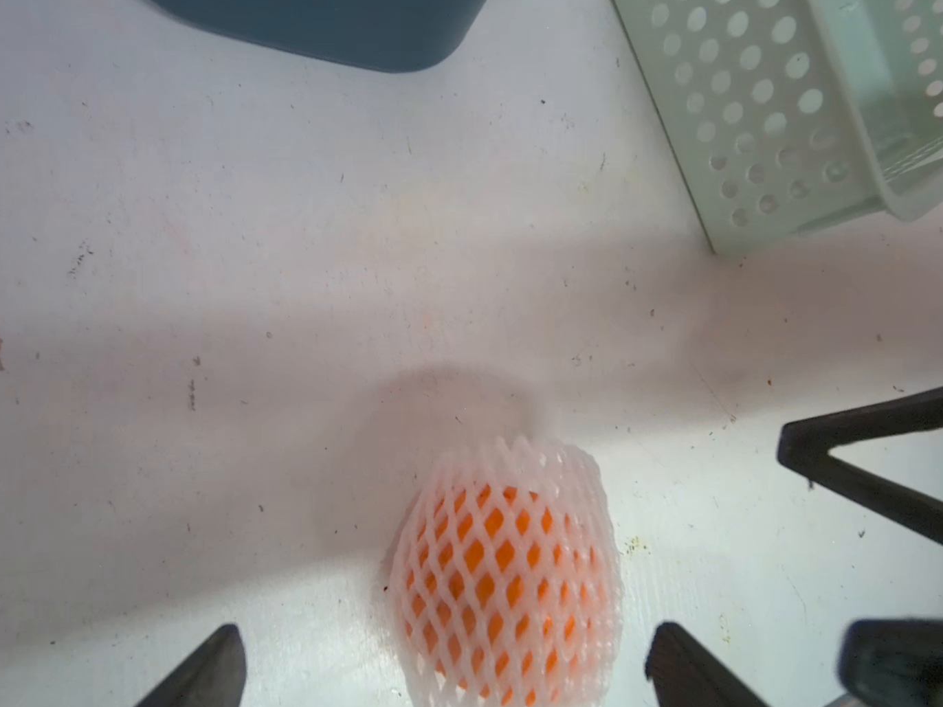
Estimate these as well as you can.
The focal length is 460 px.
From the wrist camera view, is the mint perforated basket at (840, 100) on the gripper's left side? nope
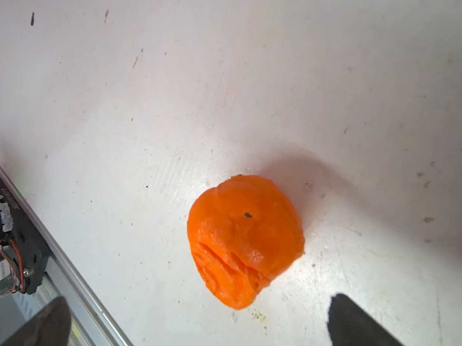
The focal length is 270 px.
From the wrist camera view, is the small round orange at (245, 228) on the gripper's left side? nope
